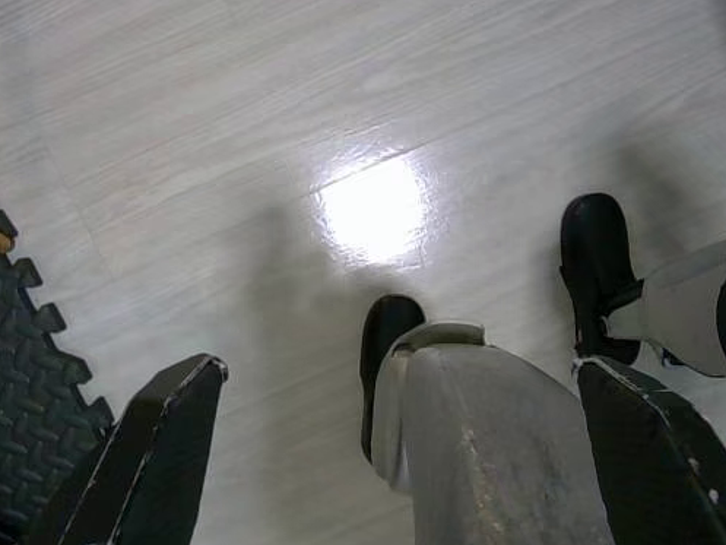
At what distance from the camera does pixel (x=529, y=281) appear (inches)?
about 25.5 inches

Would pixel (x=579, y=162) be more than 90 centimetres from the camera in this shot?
no

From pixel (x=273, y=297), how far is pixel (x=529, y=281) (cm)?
about 27.5 centimetres

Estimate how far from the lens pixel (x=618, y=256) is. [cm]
about 60.9 centimetres

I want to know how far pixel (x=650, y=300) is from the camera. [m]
about 0.479 metres

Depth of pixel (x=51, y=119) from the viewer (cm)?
about 61.1 centimetres

